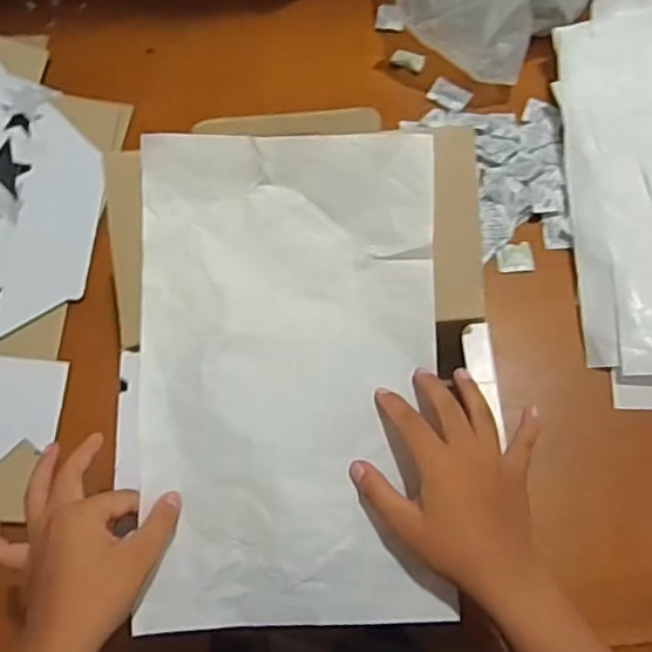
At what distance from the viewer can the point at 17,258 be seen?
0.63 meters

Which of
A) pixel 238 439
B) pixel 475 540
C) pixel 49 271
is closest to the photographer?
pixel 475 540

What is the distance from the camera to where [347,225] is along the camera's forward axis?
19.51 inches

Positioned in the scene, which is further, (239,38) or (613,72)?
(239,38)

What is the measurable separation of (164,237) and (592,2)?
1.656 feet

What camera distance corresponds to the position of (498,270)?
626 mm

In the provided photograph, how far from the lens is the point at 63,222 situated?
0.65m

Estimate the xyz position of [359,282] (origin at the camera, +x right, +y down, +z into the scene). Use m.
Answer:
(0.025, -0.033, 0.496)

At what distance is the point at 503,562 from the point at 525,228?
34.1cm

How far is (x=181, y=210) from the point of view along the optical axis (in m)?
0.49

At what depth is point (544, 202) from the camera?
2.071 ft

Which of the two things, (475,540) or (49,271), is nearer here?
(475,540)

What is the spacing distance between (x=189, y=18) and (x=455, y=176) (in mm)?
434

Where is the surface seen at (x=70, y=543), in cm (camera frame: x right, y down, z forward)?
(-15.1, 12.9, 39.3)

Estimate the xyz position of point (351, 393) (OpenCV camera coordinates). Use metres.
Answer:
(0.018, 0.049, 0.480)

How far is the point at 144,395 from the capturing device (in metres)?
0.47

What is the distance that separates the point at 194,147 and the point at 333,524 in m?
0.28

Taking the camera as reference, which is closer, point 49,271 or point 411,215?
point 411,215

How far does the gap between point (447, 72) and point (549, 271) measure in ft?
0.80

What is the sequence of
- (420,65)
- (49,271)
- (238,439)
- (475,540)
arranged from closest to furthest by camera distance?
(475,540)
(238,439)
(49,271)
(420,65)

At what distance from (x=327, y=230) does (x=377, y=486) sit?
0.622 feet

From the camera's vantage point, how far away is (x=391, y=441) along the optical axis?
18.42 inches

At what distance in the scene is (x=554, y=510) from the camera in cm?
56.0
